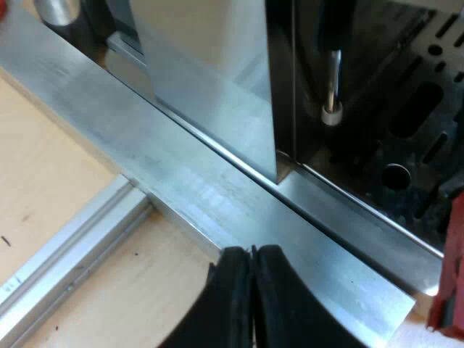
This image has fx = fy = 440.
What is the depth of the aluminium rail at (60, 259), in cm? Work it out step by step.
Actual size: about 3.6 cm
Edge pixels: (46, 245), (82, 280)
Apparent size = sqrt((82 - 46)^2 + (280 - 245)^2) = 50 px
Depth = focal length * actual size / apparent size = 440 * 3.6 / 50 = 31.7 cm
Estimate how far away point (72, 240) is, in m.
0.31
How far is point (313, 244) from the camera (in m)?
0.28
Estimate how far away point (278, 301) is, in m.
0.09
